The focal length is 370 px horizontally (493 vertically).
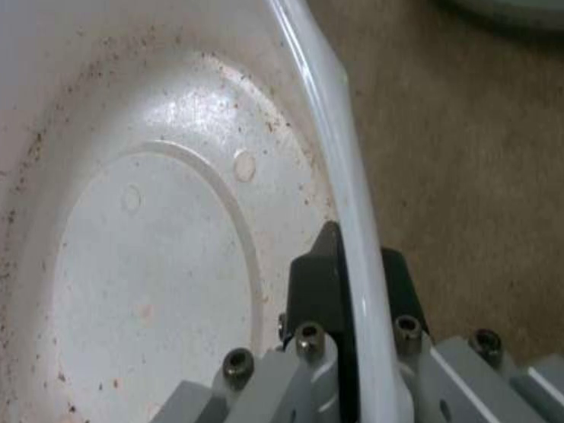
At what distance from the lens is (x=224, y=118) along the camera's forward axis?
0.190 metres

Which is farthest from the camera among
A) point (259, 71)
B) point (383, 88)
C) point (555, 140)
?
point (383, 88)

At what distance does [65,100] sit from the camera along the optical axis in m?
0.207

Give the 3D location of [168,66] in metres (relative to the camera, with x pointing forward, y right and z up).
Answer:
(0.196, -0.058, 0.056)

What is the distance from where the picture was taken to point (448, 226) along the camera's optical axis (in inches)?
25.39

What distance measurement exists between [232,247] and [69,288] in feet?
0.317

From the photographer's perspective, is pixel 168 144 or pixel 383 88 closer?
pixel 168 144

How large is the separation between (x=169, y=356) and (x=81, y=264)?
6.5cm

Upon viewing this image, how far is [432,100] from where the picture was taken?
25.72 inches

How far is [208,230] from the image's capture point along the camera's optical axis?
192 mm

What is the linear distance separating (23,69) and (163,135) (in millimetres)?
71

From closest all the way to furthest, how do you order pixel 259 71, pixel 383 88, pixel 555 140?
pixel 259 71
pixel 555 140
pixel 383 88

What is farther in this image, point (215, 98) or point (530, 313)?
point (530, 313)

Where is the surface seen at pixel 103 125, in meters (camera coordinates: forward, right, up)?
(0.209, -0.096, 0.035)

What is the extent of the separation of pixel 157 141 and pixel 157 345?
80 millimetres

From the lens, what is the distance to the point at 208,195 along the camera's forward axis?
19.3 centimetres

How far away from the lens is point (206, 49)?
0.185 meters

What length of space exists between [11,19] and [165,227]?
0.101m

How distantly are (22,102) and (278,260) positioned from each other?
0.479 feet

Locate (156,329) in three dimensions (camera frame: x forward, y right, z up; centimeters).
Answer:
(19.7, -6.4, -4.6)

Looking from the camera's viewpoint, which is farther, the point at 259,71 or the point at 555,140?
the point at 555,140

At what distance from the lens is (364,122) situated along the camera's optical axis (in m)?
0.719

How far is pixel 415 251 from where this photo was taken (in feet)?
2.217
